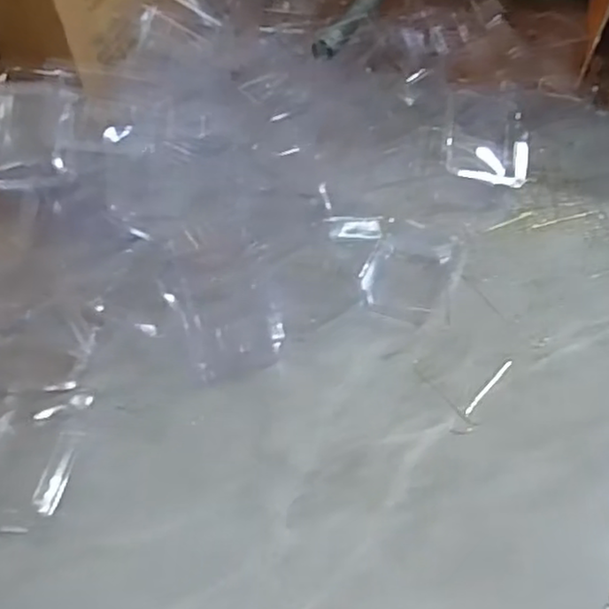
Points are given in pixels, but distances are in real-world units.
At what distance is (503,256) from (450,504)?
0.700 feet

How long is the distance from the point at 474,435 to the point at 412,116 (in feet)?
1.085

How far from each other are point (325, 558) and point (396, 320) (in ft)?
0.567

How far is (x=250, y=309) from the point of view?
0.501 m

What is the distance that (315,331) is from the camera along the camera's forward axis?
49.3cm

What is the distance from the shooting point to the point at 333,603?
0.379m

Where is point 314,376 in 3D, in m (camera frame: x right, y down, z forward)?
(0.009, 0.049, 0.471)

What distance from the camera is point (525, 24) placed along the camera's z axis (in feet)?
2.782

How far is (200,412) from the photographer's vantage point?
0.458 m

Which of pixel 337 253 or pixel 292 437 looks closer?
pixel 292 437

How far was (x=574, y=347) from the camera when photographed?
47.1 centimetres

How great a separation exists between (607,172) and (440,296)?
0.757 feet

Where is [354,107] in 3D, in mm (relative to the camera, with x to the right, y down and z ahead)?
(47, -181, 601)

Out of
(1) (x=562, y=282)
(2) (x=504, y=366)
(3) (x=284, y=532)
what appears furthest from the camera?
(1) (x=562, y=282)

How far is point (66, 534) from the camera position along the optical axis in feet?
1.371

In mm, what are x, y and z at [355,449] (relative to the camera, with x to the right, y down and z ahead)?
(35, 91, 433)

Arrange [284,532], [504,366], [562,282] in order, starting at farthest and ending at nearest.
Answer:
[562,282], [504,366], [284,532]

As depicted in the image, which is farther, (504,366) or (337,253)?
(337,253)

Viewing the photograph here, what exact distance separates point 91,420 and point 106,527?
0.071 m

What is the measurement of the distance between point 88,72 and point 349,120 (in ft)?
0.736

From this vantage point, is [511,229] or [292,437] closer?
[292,437]

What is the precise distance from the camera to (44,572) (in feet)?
1.334

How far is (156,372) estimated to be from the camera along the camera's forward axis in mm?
478
